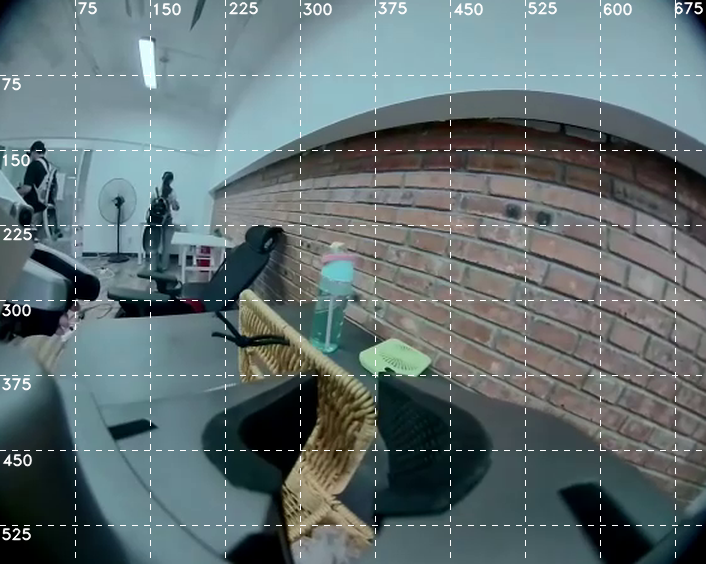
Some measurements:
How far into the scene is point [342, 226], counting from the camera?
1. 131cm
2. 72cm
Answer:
2
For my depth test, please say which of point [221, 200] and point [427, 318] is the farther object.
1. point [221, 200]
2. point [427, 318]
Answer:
1
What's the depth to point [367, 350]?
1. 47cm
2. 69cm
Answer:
1
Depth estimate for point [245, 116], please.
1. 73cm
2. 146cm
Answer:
2
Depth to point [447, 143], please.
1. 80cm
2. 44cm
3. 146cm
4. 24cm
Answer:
2
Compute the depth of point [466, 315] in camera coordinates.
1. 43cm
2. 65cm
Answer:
1
